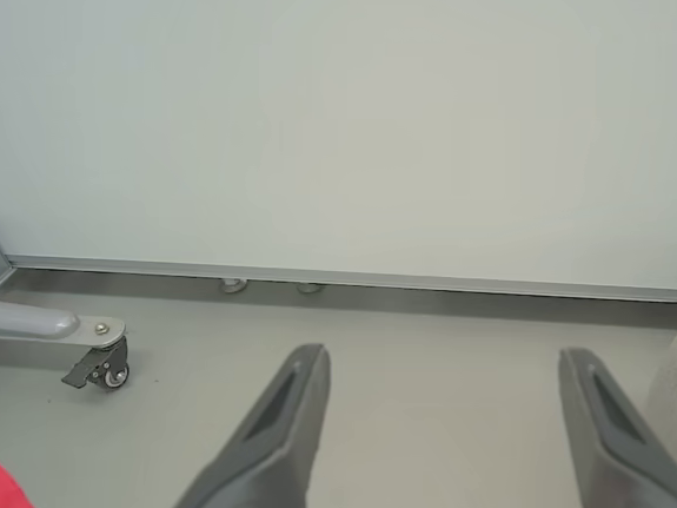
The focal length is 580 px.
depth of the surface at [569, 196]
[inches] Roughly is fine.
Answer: Approximately 23 in.
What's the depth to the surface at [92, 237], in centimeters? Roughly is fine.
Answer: Approximately 78 cm.
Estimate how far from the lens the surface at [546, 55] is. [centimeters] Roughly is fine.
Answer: Approximately 52 cm.
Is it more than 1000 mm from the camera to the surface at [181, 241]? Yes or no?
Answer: No.
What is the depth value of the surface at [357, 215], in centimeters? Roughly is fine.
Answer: Approximately 67 cm.
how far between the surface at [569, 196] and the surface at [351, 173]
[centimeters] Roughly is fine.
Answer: Approximately 23 cm.
